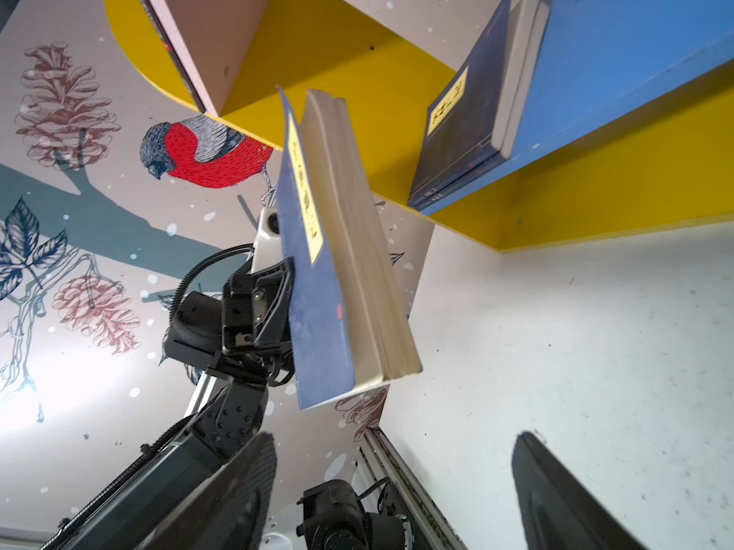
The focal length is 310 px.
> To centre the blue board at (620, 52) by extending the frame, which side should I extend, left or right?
right
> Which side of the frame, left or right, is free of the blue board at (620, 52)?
left
